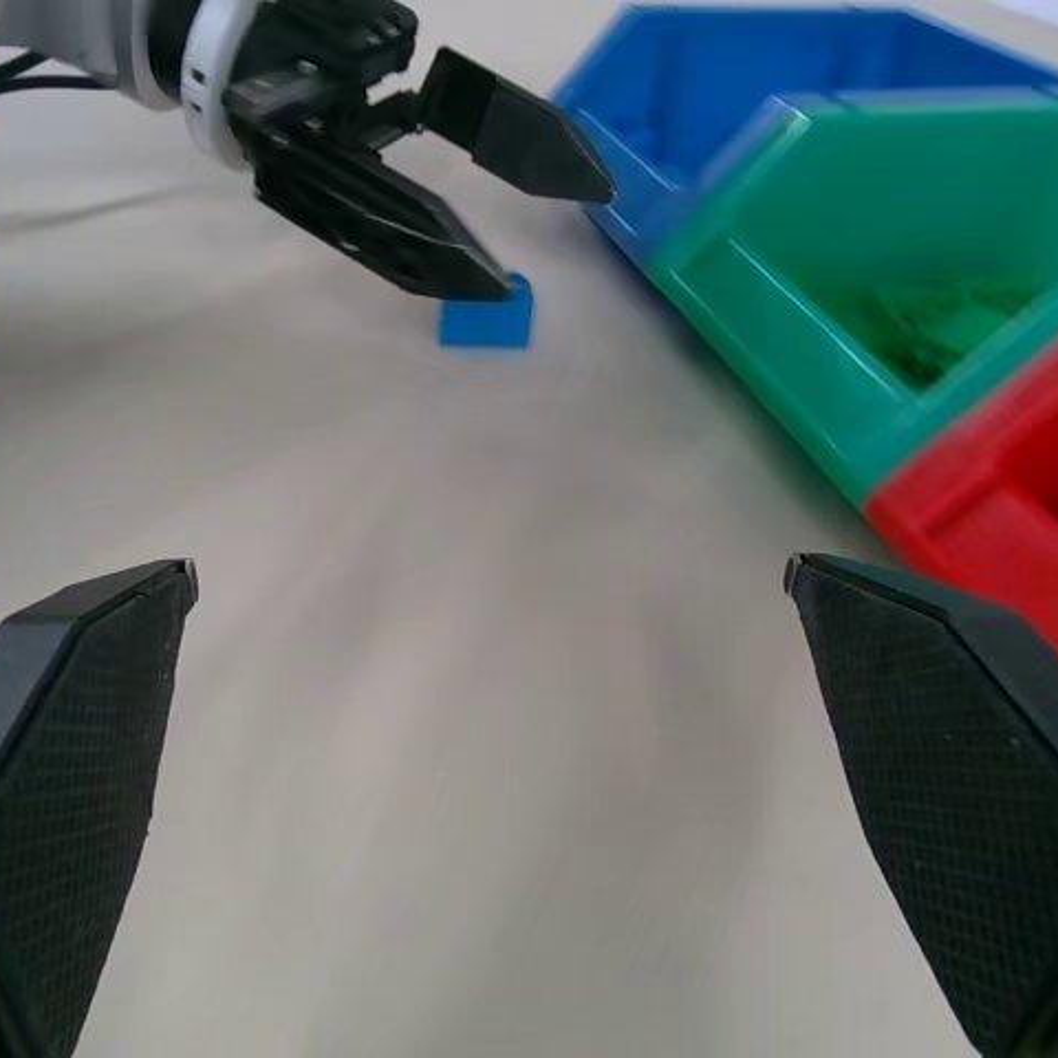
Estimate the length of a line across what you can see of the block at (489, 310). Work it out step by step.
Real size ≈ 3.2 cm
Opposite edges: (439, 310), (536, 310)
Size in pixels = 536 - 439 = 97 px
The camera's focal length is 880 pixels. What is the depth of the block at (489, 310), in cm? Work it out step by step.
Distance from the camera = focal length * real size / size in pixels = 880 * 3.2 / 97 = 29.0 cm
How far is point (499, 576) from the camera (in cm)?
21.9
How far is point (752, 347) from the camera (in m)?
0.25
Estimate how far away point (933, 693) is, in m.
0.07
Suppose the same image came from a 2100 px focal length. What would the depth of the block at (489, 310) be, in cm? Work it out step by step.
Distance from the camera = focal length * real size / size in pixels = 2100 * 3.2 / 97 = 69.3 cm
